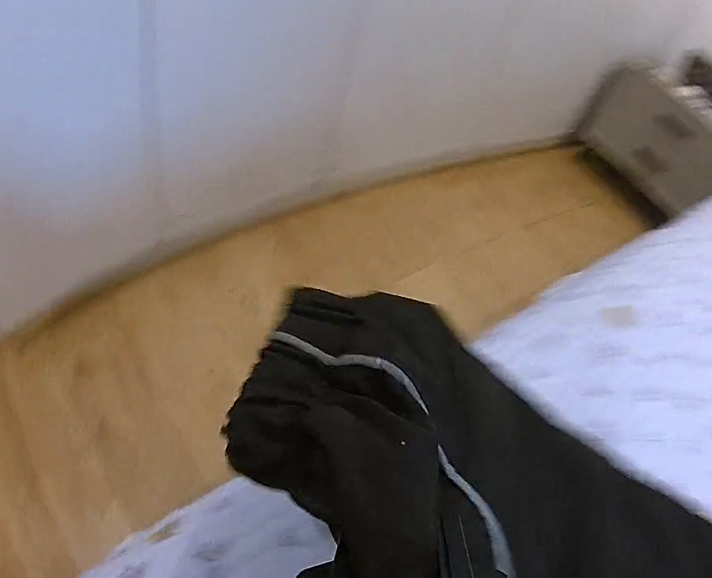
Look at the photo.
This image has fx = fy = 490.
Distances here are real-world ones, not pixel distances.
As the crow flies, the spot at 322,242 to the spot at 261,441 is 40 in.
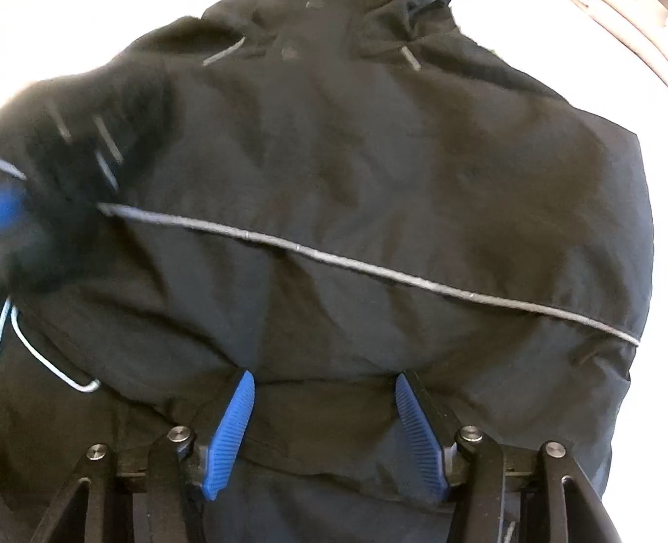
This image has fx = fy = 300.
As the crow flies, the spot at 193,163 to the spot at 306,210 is 2 in.
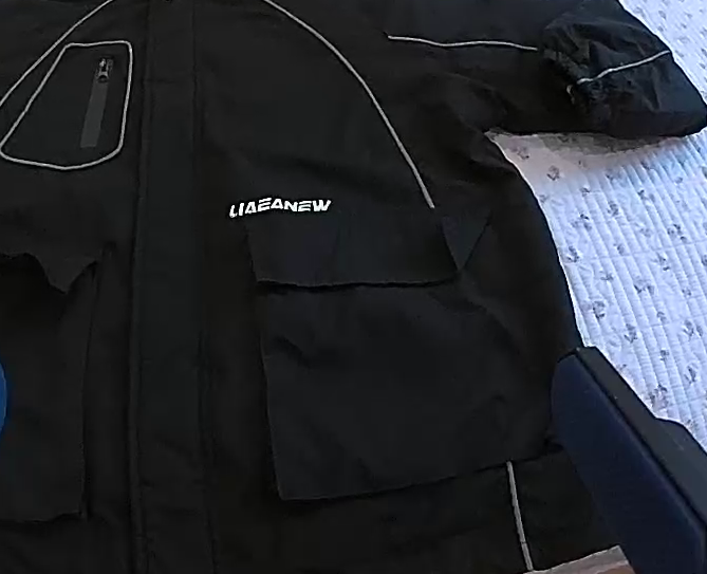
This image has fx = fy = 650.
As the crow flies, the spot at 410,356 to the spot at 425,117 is 9 in.
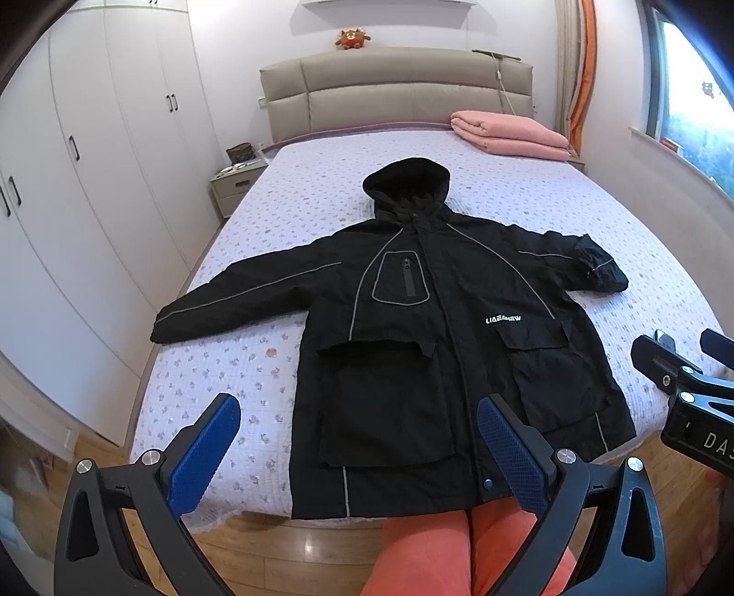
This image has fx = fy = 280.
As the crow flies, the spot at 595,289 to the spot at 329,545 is 41 in.
